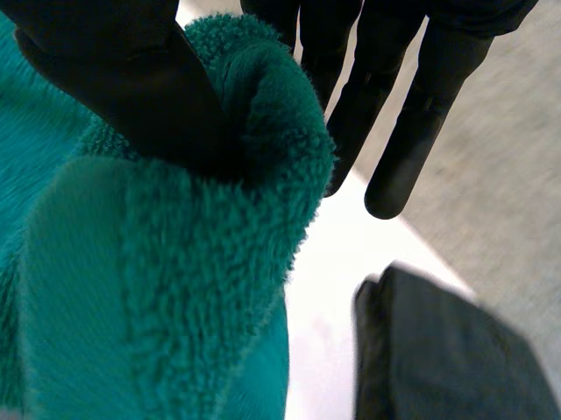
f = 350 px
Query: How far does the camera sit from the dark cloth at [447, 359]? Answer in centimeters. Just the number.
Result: 24
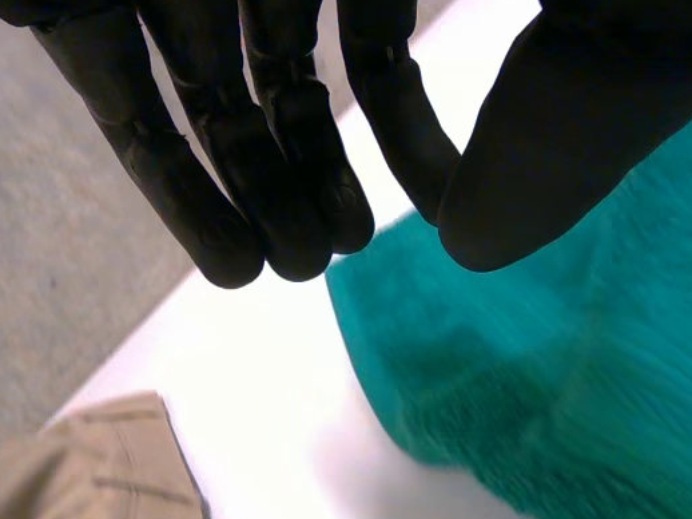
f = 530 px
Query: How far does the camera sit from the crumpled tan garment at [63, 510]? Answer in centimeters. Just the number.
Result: 24
